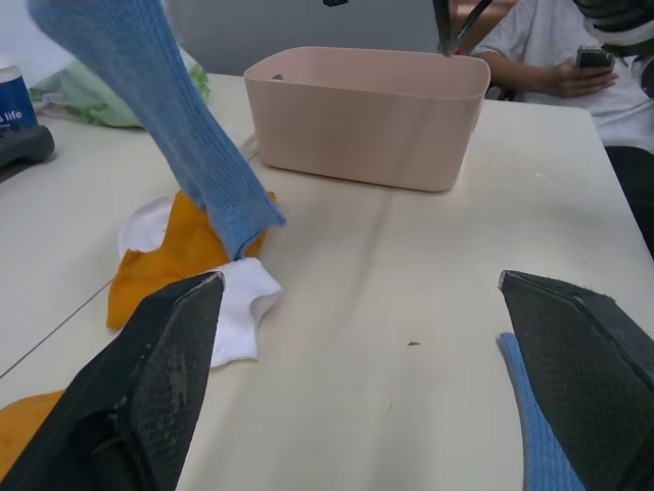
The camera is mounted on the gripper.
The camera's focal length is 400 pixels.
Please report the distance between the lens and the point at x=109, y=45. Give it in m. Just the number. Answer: 0.176
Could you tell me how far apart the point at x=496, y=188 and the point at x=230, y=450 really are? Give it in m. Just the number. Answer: 0.334
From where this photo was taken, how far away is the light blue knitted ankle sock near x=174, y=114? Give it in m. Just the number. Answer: 0.206
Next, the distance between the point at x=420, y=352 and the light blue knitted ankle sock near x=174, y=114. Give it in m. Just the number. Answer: 0.192
